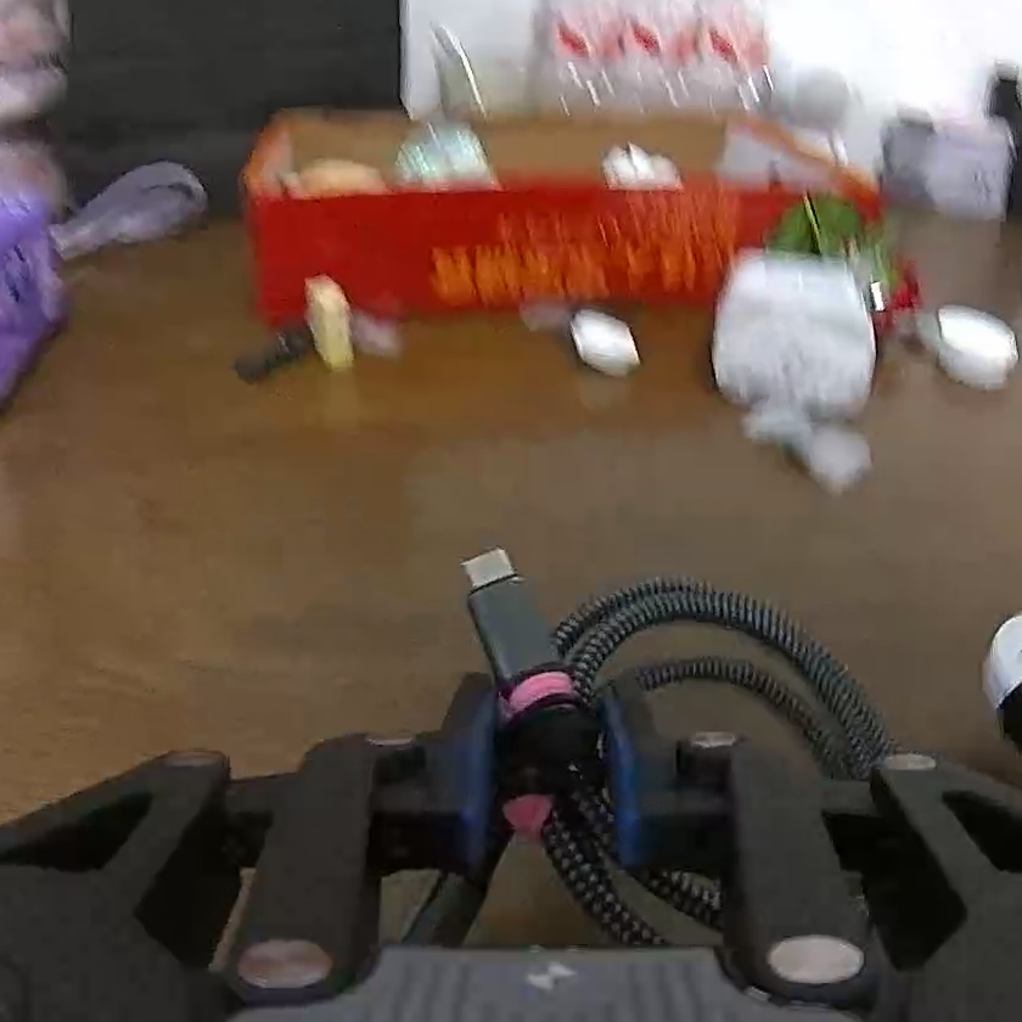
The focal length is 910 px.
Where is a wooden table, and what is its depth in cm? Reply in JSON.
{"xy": [72, 537], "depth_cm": 27.4}
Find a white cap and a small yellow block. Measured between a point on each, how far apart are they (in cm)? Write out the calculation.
White cap: pixel (604, 338), depth ≈ 39.3 cm
Small yellow block: pixel (330, 320), depth ≈ 38.0 cm
Difference across the image ≈ 11.8 cm
Depth difference = 39.3 - 38.0 = 1.3 cm
Total distance = √(difference across the image² + depth difference²) = √(11.8² + 1.3²) = 11.9 cm
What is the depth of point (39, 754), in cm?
19.4
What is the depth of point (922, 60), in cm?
74.6
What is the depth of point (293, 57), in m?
0.57
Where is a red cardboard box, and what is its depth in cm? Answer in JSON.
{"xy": [546, 251], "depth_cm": 42.9}
